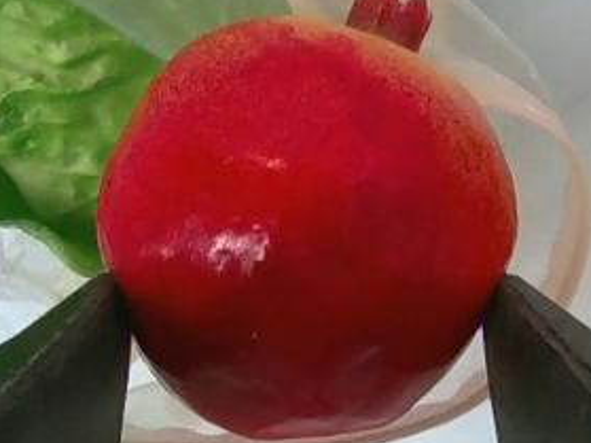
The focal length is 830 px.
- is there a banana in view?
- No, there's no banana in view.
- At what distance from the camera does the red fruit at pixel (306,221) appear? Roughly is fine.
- 14cm
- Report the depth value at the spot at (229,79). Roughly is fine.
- 14cm
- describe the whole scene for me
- A big, shiny red round fruit, possibly a pomegranate, fills most of the frame, with dark gripper fingers at the lower left and lower right. Behind it there's something green and leafy at the upper left, and a translucent, pale curved rim on a whitish background.
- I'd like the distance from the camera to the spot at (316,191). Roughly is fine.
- 14cm
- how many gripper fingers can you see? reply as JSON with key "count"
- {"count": 2}
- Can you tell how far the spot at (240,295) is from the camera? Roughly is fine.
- 14cm
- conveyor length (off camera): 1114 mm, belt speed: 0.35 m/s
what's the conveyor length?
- The conveyor is 1114 mm long.
